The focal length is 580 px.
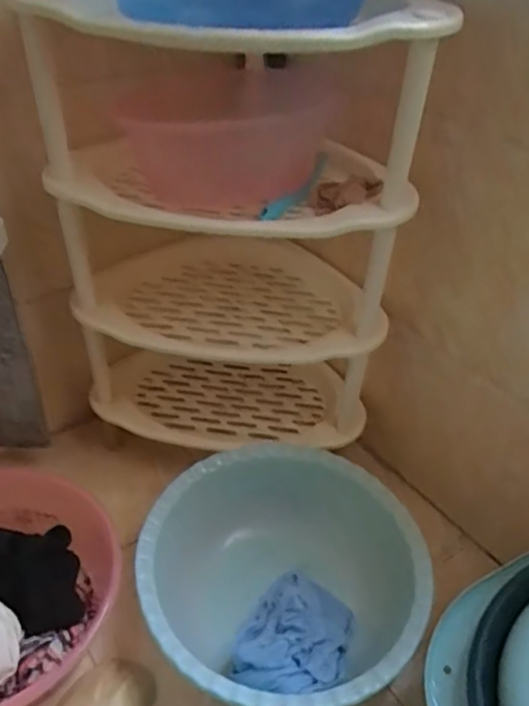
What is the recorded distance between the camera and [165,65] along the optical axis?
0.803 metres

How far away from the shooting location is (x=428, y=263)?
0.857m

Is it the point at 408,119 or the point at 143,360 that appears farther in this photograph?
the point at 143,360

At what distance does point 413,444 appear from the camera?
3.151ft

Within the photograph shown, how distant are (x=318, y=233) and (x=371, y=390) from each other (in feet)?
1.356

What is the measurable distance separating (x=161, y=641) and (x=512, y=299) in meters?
0.611

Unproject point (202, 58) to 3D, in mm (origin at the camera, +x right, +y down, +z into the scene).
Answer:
(-85, -398, 809)

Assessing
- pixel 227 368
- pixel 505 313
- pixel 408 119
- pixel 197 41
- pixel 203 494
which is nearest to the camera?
pixel 197 41

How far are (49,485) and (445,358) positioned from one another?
2.028 feet

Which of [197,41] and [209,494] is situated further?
[209,494]

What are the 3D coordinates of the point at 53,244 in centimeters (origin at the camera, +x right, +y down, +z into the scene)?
(-31.9, -16.3, 88.2)

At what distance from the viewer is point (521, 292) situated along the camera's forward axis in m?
0.755

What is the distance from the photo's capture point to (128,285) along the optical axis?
3.356 ft

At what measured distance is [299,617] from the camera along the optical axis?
73.9 cm

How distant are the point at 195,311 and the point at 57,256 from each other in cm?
22.8

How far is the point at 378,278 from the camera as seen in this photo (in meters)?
0.775

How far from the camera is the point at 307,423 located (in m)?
0.996

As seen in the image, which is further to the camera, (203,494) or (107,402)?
(107,402)

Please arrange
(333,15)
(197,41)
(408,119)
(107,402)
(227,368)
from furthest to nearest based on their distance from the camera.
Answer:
(227,368) > (107,402) > (333,15) > (408,119) > (197,41)

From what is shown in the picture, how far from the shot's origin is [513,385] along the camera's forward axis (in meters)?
0.793

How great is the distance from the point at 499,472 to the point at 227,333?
0.445 metres

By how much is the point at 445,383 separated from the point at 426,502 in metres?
0.217

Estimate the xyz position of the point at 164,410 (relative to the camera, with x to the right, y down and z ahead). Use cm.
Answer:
(-17.4, 10.1, 100.1)
